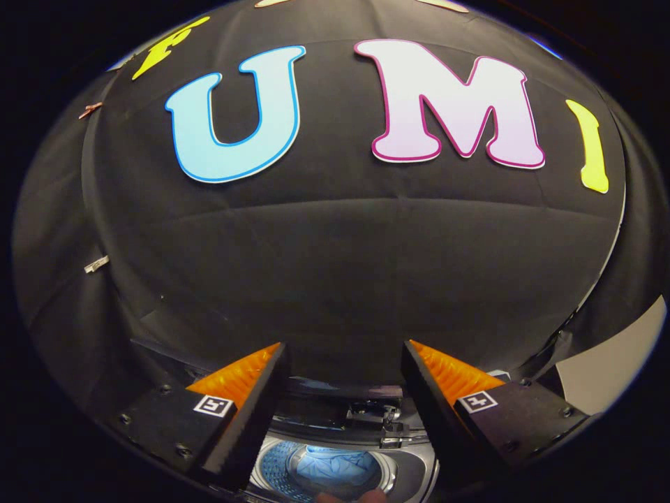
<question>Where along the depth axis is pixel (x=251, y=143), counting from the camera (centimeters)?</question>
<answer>33.5 centimetres.</answer>
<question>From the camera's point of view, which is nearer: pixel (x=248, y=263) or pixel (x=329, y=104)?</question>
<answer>Pixel (x=329, y=104).</answer>
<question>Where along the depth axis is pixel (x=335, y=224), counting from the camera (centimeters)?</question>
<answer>39.4 centimetres.</answer>
